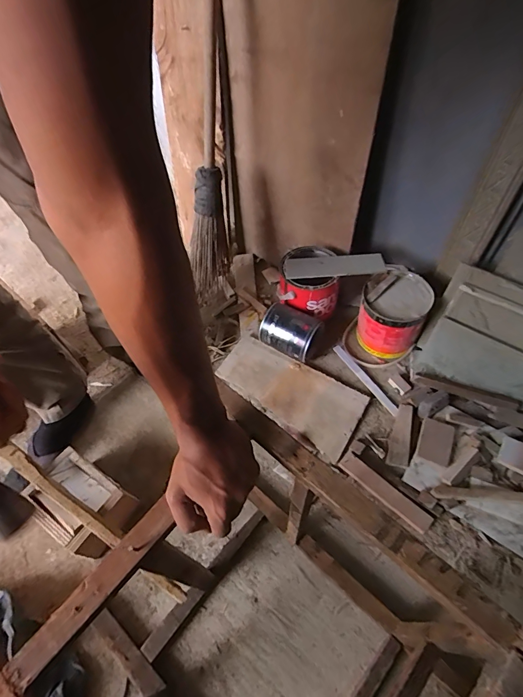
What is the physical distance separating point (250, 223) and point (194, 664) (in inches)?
39.50

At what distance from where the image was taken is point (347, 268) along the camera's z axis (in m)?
0.906

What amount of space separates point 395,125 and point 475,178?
20.1 cm

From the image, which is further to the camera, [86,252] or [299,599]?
[299,599]

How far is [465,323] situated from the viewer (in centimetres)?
84.2

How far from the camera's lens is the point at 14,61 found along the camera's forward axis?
152mm

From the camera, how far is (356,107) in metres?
0.751

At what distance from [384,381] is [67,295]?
0.959 metres

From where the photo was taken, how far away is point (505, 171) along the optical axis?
68.8cm

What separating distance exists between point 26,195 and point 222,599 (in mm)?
699

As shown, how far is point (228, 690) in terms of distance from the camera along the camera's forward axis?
0.610m

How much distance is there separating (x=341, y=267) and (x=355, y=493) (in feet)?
2.071

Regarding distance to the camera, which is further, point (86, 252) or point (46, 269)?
point (46, 269)

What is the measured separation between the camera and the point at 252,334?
38.79 inches

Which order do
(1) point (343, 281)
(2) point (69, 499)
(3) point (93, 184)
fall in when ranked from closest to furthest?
(3) point (93, 184)
(2) point (69, 499)
(1) point (343, 281)

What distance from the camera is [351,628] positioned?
0.651m

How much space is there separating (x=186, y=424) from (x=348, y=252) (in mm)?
736

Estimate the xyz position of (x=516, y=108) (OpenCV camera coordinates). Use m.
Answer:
(0.418, -0.394, 0.624)

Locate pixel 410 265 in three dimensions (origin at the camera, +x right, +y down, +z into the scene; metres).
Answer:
(0.359, -0.199, 0.918)

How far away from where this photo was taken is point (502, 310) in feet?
2.605

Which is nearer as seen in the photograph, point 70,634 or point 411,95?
point 70,634

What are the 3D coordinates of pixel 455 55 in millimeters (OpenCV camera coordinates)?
(341, -514, 669)

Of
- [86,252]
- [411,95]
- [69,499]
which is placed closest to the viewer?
[86,252]
